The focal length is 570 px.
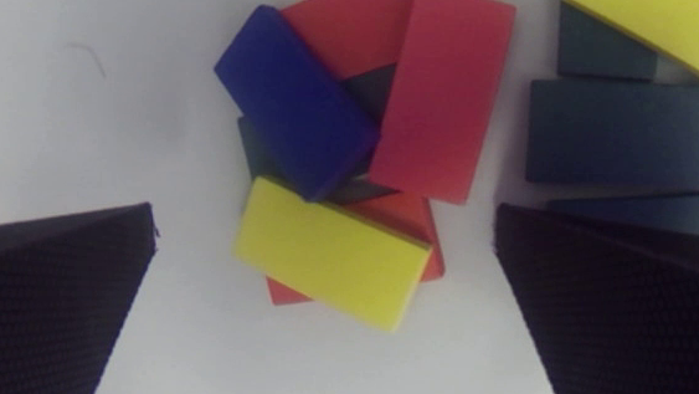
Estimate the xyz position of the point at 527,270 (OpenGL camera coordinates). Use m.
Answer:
(0.033, -0.015, -0.103)

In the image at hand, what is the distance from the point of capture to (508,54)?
0.380 feet

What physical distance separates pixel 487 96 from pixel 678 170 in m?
0.043

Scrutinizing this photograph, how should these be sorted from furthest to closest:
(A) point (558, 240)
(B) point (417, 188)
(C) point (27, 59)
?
(C) point (27, 59)
(B) point (417, 188)
(A) point (558, 240)

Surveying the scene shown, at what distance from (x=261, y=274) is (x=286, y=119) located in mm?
43

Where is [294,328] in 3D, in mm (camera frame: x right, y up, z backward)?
(-13, -34, -142)

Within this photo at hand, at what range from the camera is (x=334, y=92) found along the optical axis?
117 millimetres

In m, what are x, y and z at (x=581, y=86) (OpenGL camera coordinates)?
(0.047, 0.020, -0.106)

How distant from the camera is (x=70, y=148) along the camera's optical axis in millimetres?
163

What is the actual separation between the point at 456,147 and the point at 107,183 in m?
0.104

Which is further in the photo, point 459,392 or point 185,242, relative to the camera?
point 185,242

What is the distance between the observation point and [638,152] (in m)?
0.104

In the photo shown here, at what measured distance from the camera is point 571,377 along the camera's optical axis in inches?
3.51

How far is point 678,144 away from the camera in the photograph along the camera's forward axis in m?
0.101

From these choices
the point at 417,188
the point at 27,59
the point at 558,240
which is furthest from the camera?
the point at 27,59

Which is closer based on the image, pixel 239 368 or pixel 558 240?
pixel 558 240

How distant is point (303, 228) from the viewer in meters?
0.125

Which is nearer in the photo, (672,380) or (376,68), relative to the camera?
(672,380)

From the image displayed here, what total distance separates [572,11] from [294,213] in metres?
0.073

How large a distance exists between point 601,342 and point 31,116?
0.177 meters

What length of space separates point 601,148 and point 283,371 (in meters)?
0.095

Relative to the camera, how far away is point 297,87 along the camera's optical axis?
121 millimetres

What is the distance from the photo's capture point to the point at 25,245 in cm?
6.6
